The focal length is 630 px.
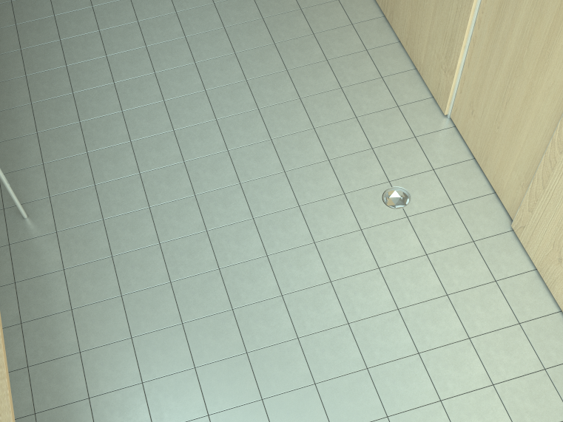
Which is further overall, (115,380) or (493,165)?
(493,165)

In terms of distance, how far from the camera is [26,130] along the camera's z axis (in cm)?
496

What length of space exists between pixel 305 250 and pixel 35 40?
10.0 ft

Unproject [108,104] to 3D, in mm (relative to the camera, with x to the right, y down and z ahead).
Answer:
(-1309, -768, 5107)

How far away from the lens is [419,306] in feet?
12.7

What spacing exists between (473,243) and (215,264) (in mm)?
1661

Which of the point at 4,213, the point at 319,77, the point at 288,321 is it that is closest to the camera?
the point at 288,321

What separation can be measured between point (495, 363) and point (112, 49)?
12.6 ft

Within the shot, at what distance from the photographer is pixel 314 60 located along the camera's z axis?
17.5 feet

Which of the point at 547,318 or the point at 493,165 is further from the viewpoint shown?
the point at 493,165

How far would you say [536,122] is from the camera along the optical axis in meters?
3.85

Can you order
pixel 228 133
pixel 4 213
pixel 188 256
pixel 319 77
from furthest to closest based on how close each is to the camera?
1. pixel 319 77
2. pixel 228 133
3. pixel 4 213
4. pixel 188 256

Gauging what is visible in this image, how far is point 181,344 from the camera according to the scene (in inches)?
147

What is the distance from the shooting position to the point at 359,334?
3.75 m

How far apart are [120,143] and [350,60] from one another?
1.87 meters

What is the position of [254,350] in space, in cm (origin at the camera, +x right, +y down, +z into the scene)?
(-16, 82, 370)

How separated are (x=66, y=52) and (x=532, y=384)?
4.33 metres

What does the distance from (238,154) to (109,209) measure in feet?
3.25

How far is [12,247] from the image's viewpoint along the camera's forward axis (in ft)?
14.0

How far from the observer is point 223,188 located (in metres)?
4.53

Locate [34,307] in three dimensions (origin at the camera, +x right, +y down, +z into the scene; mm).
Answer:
(-1568, 591, 3944)

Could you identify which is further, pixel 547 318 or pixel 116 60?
pixel 116 60

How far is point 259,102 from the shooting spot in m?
5.06
